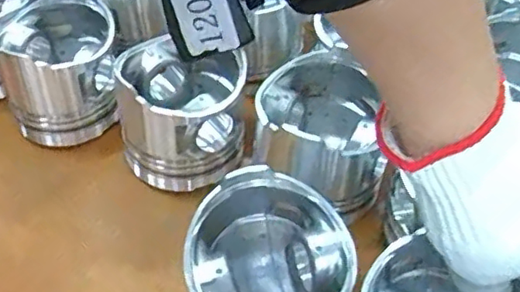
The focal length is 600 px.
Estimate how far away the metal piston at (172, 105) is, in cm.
43.3
